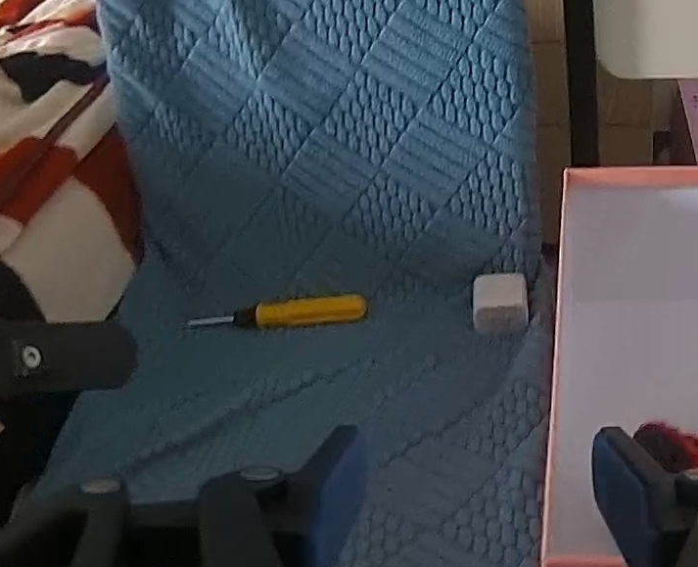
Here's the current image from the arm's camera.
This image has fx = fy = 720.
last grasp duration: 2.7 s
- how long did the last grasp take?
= The last grasp took 2.7 s.
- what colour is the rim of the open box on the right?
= The rim is a pinkish coral colour.
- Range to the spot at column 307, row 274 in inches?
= 25.1
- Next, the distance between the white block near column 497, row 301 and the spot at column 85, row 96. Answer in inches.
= 17.3
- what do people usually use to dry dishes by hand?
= a dish towel
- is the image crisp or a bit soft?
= a bit soft
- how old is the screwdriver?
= can't tell from a photo
